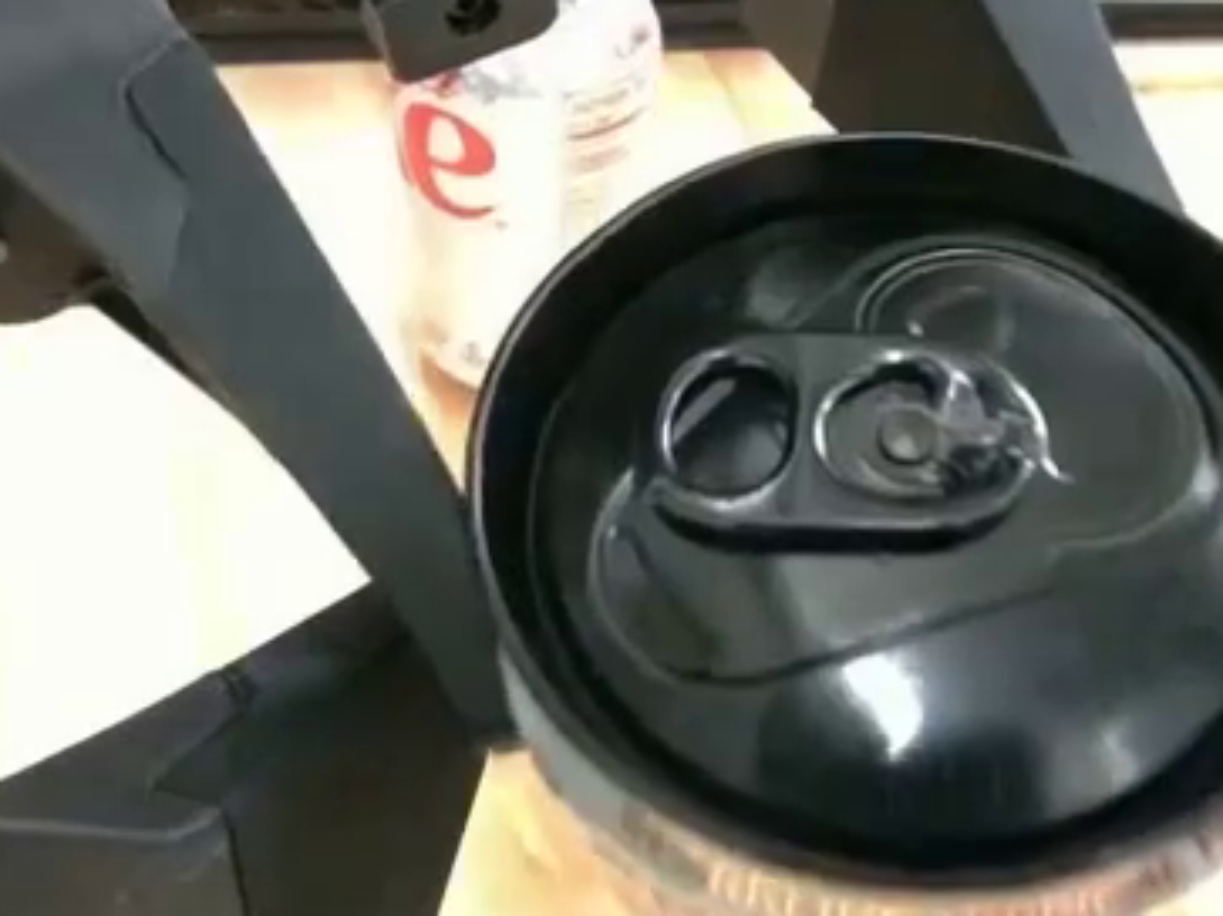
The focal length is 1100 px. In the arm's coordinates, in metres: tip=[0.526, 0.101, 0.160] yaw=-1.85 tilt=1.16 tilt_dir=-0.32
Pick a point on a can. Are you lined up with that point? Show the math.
Can: pixel (914, 493)
Going straight down, the gripper lands at: (860, 587)
Offset right in the image: about -0.003 m
Offset up in the image: about -0.019 m (as if seen from straight overhead; perspective puts the point's pixel above the landing spot)
Image right, in the arm's axes = (cos(yaw), sin(yaw)) = (cos(-1.85), sin(-1.85)) = (-0.276, -0.961)
Image up, in the arm's axes = (-sin(yaw), cos(yaw)) = (0.961, -0.276)
Move = offset right * image right + offset up * image up = -0.003 * (-0.276, -0.961) + (-0.019) * (0.961, -0.276) = (-0.017, 0.008) m
Target = tip + move = (0.526, 0.101) + (-0.017, 0.008) = (0.509, 0.109) m
Distance to move = sqrt((-0.017)^2 + 0.008^2) = 0.019 m
Lined up (within 0.02 m)? 0.019 < 0.02, so yes
